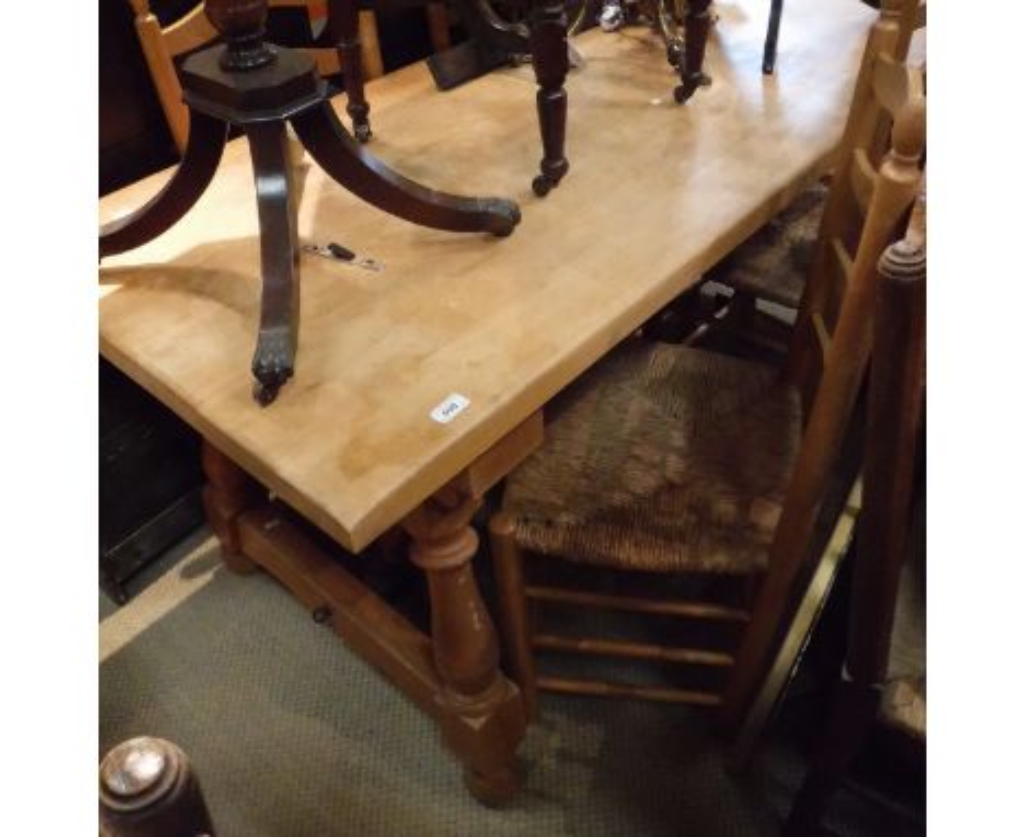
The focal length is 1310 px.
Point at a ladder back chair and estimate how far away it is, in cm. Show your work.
Pixel: (701, 461)
Endpoints: (531, 711), (918, 73)
Span in pixels = √((918 - 531)² + (711 - 73)²) = 746 px
True span ≈ 110.1 cm
Depth = focal length × true span / span in pixels = 1310 × 110.1 / 746 = 193.3 cm
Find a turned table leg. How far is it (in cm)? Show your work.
Pixel: (467, 649)
Endpoints: (436, 494), (498, 803)
Span in pixels = √((498 - 436)² + (803 - 494)²) = 315 px
True span ≈ 47.8 cm
Depth = focal length × true span / span in pixels = 1310 × 47.8 / 315 = 198.8 cm
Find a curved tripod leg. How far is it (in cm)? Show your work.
Pixel: (274, 259)
Endpoints: (272, 123), (277, 395)
Span in pixels = √((277 - 272)² + (395 - 123)²) = 272 px
True span ≈ 37.6 cm
Depth = focal length × true span / span in pixels = 1310 × 37.6 / 272 = 181.1 cm
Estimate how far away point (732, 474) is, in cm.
195.0
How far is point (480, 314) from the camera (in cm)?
183.2
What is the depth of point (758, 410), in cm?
205.6
